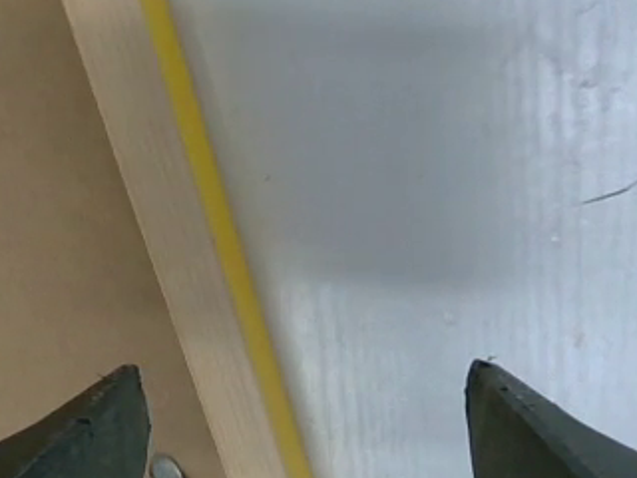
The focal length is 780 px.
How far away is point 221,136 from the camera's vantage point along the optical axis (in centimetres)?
17.6

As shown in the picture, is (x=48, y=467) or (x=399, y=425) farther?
(x=399, y=425)

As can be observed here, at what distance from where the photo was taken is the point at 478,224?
0.177 m

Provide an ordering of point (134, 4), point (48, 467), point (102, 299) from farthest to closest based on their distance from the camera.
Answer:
point (102, 299) > point (134, 4) > point (48, 467)

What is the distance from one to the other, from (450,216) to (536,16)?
4.6 centimetres

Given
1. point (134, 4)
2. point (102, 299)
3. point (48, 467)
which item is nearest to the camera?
point (48, 467)

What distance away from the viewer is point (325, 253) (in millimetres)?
181

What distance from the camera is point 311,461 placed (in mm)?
198

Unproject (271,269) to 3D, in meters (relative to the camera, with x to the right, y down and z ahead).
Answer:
(-0.012, 0.007, 0.183)

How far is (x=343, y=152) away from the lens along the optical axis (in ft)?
0.574

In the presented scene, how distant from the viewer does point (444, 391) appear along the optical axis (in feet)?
0.621

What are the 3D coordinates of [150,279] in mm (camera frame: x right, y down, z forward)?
(-41, 10, 186)

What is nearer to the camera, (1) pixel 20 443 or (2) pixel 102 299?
(1) pixel 20 443

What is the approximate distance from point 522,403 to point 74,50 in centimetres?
12.1

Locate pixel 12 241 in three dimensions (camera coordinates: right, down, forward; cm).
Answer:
(-7.4, 0.1, 18.6)

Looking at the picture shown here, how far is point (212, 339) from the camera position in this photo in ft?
0.621

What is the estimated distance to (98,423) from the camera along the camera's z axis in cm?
11.2

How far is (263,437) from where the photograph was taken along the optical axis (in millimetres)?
196

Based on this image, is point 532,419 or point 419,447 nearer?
point 532,419

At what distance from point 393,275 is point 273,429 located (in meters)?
0.051

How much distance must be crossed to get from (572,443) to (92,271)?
12.4 centimetres

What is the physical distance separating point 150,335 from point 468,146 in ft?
0.290

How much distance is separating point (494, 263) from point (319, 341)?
0.046 m
